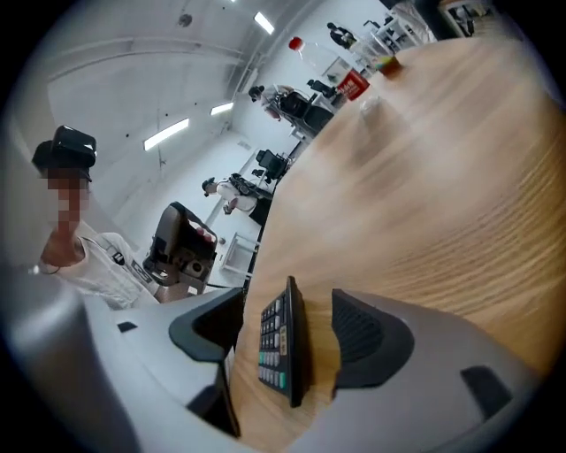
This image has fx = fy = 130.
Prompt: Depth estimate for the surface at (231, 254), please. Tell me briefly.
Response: 3.0 m, roughly.

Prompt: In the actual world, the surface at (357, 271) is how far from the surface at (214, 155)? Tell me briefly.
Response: Somewhere around 5.5 m.

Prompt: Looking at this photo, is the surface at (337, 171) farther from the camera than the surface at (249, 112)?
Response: no

